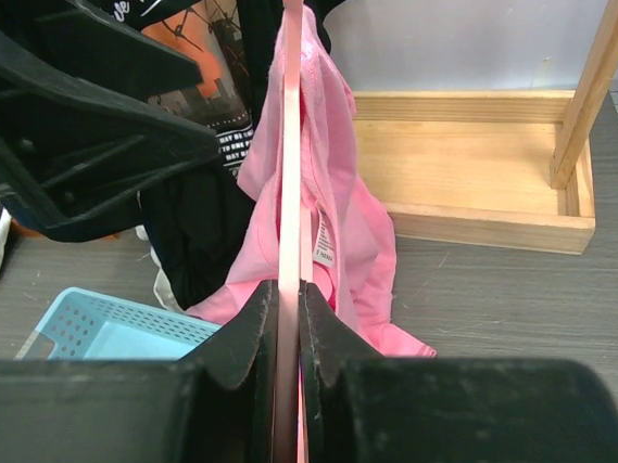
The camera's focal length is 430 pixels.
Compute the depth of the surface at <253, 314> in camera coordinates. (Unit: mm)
108
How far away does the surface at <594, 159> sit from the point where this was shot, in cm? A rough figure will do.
58
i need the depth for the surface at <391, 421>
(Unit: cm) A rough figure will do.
3
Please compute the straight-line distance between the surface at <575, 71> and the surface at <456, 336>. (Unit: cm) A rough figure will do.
49
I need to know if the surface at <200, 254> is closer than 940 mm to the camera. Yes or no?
Yes
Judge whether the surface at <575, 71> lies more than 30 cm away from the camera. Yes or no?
Yes
